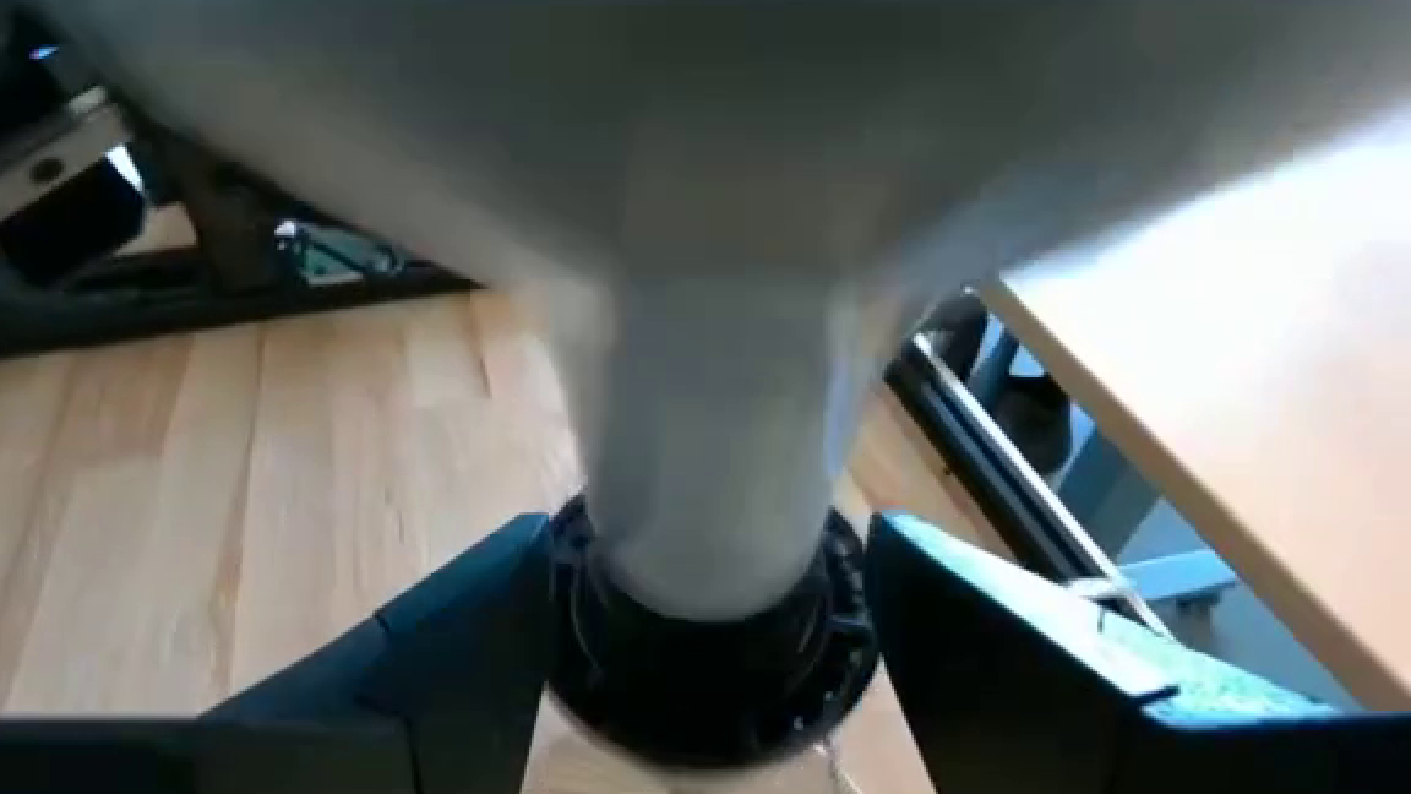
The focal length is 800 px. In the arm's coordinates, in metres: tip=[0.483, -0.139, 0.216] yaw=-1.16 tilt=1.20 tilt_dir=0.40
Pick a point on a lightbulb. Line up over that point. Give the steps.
Lightbulb: at (699, 334)
Where the gripper would land: below the image
Gap right in the image: about -0.007 m
Gap up in the image: about -0.013 m, after correcting for the viewing angle (in raw pixels, the point is above the landing spot)
Image right, in the arm's axes = (cos(yaw), sin(yaw)) = (cos(-1.16), sin(-1.16)) = (0.399, -0.917)
Image up, in the arm's axes = (-sin(yaw), cos(yaw)) = (0.917, 0.399)
Move = gap right * image right + gap up * image up = -0.007 * (0.399, -0.917) + (-0.013) * (0.917, 0.399) = (-0.015, 0.001) m
Goal = tip + move = (0.483, -0.139) + (-0.015, 0.001) = (0.468, -0.138) m
Length of the move = sqrt((-0.015)^2 + 0.001^2) = 0.015 m
Already lined up (within 0.02 m)? 0.015 < 0.02, so yes
